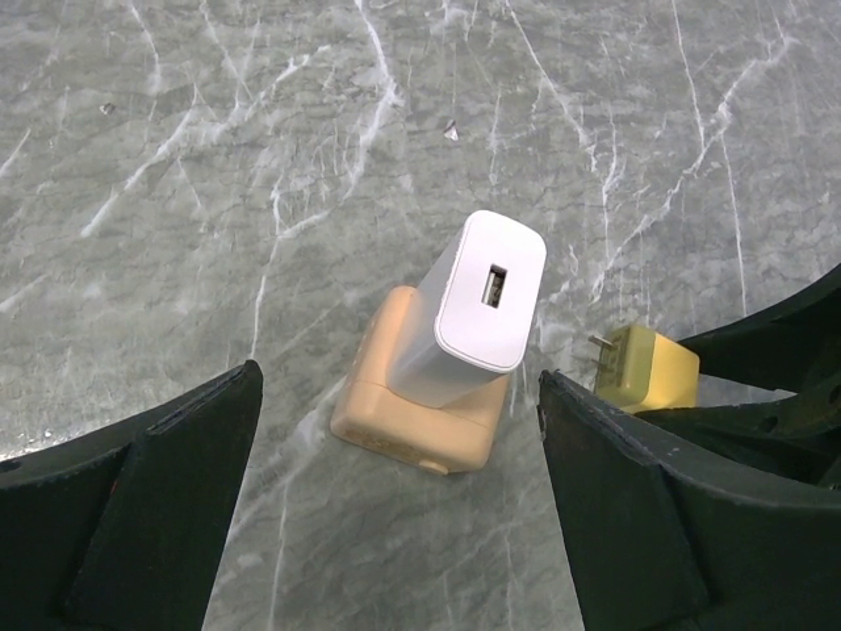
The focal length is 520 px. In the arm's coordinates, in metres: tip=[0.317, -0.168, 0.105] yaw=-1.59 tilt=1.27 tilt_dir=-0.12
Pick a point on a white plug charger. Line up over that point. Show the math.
White plug charger: pixel (471, 309)
Going straight down, the gripper lands at: (370, 404)
Error right in the picture ~ 0.013 m
Error up in the picture ~ 0.015 m
Picture right, in the arm's axes = (cos(yaw), sin(yaw)) = (cos(-1.59), sin(-1.59)) = (-0.019, -1.000)
Picture up, in the arm's axes = (-sin(yaw), cos(yaw)) = (1.000, -0.019)
Move = error right * picture right + error up * picture up = 0.013 * (-0.019, -1.000) + 0.015 * (1.000, -0.019) = (0.015, -0.013) m
Target = tip + move = (0.317, -0.168) + (0.015, -0.013) = (0.332, -0.181) m
Distance to move = sqrt(0.015**2 + (-0.013)**2) = 0.01985 m
Lined up before the move (within 0.02 m)? 0.01985 < 0.02, so yes
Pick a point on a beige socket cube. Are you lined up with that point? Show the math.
Beige socket cube: pixel (448, 439)
Going straight down, the gripper lands at: (370, 404)
Error right in the picture ~ 0.029 m
Error up in the picture ~ -0.010 m
Picture right, in the arm's axes = (cos(yaw), sin(yaw)) = (cos(-1.59), sin(-1.59)) = (-0.019, -1.000)
Picture up, in the arm's axes = (-sin(yaw), cos(yaw)) = (1.000, -0.019)
Move = error right * picture right + error up * picture up = 0.029 * (-0.019, -1.000) + (-0.010) * (1.000, -0.019) = (-0.011, -0.029) m
Target = tip + move = (0.317, -0.168) + (-0.011, -0.029) = (0.306, -0.197) m
Distance to move = sqrt((-0.011)**2 + (-0.029)**2) = 0.031 m
Lined up (within 0.02 m)? 0.031 >= 0.02, so no
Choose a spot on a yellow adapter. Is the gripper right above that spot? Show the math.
Yellow adapter: pixel (647, 371)
Going straight down, the gripper lands at: (370, 404)
Error right in the picture ~ 0.145 m
Error up in the picture ~ 0.034 m
Picture right, in the arm's axes = (cos(yaw), sin(yaw)) = (cos(-1.59), sin(-1.59)) = (-0.019, -1.000)
Picture up, in the arm's axes = (-sin(yaw), cos(yaw)) = (1.000, -0.019)
Move = error right * picture right + error up * picture up = 0.145 * (-0.019, -1.000) + 0.034 * (1.000, -0.019) = (0.031, -0.146) m
Target = tip + move = (0.317, -0.168) + (0.031, -0.146) = (0.348, -0.314) m
Distance to move = sqrt(0.031**2 + (-0.146)**2) = 0.149 m
Lined up (within 0.02 m)? 0.149 >= 0.02, so no
